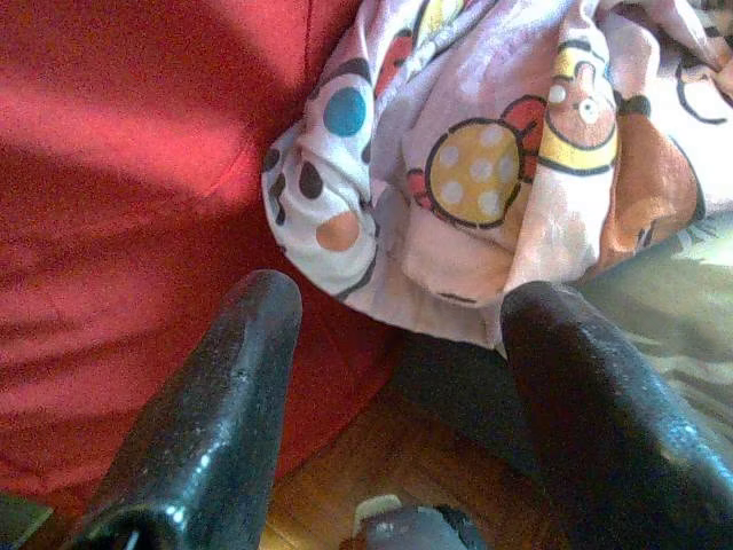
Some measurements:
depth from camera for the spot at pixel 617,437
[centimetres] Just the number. 6.1
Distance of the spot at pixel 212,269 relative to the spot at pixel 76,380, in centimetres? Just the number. 9.2
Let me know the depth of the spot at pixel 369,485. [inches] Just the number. 22.7
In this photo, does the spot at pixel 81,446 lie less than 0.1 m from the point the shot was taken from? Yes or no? no
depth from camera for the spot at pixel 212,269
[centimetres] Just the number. 27.0
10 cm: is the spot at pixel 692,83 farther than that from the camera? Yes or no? yes
